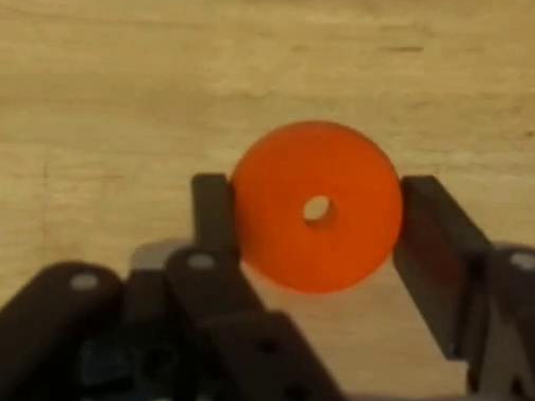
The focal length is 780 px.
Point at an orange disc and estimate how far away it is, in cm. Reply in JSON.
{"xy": [313, 179], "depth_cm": 16.2}
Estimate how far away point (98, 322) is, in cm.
11.2
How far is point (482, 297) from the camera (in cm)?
12.4
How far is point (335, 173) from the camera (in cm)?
16.2
